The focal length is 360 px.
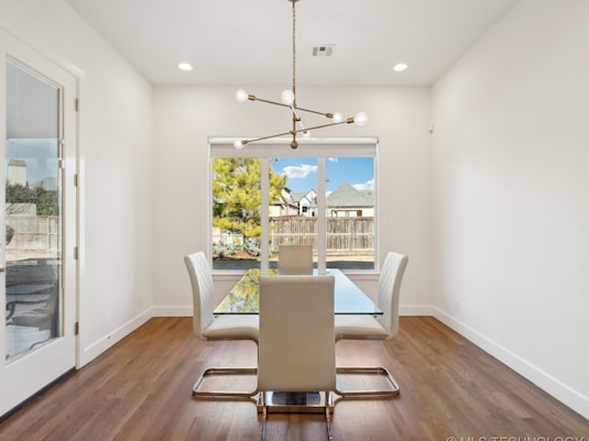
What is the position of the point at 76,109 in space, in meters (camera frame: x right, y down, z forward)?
(-1.77, -0.90, 2.90)

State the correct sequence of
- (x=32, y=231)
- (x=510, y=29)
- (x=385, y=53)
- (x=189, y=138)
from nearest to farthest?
(x=32, y=231)
(x=510, y=29)
(x=385, y=53)
(x=189, y=138)

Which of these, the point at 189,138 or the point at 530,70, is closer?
the point at 530,70

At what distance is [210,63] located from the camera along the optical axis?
3820mm

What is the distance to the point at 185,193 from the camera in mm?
4444

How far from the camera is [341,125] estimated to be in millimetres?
4450

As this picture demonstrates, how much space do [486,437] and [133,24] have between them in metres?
3.94

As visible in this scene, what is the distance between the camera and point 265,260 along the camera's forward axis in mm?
4658

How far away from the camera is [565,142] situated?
7.72 feet

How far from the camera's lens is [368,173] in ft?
15.5

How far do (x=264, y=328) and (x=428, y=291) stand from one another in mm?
3268

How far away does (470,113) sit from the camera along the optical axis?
3.56 meters

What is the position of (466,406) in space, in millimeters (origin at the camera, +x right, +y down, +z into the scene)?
(1094, 1185, 2273)

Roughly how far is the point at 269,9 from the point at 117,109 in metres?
1.81

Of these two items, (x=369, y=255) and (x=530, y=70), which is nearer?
(x=530, y=70)

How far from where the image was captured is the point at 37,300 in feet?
8.14

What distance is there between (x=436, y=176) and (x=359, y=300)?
8.62 ft

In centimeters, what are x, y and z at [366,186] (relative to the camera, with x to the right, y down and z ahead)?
(95, -45, 473)

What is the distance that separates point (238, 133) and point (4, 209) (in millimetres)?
2716

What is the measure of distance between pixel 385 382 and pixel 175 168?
337 cm

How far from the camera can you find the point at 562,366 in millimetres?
2355

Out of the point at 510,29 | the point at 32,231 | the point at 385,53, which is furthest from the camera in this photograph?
the point at 385,53

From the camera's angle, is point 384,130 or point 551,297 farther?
point 384,130
